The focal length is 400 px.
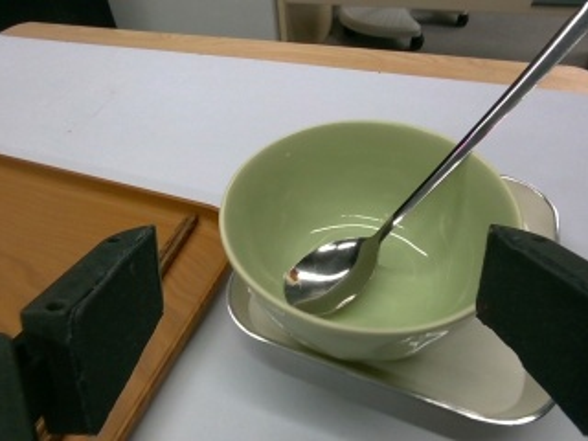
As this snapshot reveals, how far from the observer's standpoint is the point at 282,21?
1410 millimetres

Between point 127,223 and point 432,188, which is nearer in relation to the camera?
point 432,188

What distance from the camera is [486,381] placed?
175mm

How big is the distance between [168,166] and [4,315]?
0.14m

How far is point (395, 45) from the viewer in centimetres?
177.0

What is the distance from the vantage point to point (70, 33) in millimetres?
569

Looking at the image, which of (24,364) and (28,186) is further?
(28,186)

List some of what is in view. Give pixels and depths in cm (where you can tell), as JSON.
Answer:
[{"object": "small silver metal dish", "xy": [486, 390], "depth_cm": 17.2}, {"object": "long steel spoon", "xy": [441, 169], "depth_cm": 18.5}, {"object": "pale green ceramic bowl", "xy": [366, 228]}]

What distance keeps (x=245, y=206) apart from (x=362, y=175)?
0.07 metres

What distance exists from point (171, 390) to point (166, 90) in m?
0.30

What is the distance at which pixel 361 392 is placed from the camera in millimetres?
177

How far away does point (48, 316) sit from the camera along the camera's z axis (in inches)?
2.39

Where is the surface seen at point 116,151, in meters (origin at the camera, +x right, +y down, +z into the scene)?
(-0.144, -0.056, 0.320)

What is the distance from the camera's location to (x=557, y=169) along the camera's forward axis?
270 mm

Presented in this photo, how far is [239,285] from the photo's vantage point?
0.20 m

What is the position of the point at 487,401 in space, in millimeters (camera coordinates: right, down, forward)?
(82, 77, 169)

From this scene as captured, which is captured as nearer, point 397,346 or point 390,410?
point 397,346

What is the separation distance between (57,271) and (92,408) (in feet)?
0.65
